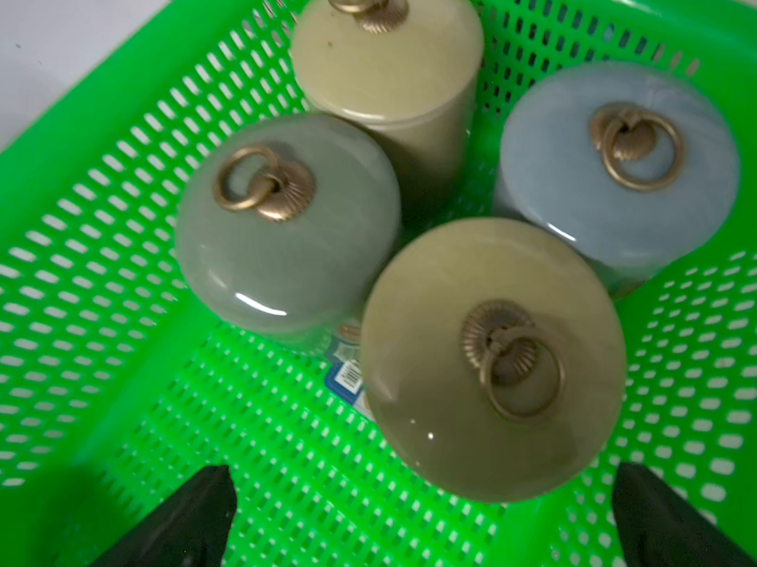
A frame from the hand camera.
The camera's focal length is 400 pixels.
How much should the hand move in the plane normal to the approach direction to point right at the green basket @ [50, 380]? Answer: left 16.1 cm and down 3.4 cm
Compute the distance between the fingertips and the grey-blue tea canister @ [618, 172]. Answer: 10.4 cm
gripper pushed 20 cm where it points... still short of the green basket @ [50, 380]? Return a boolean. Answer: false
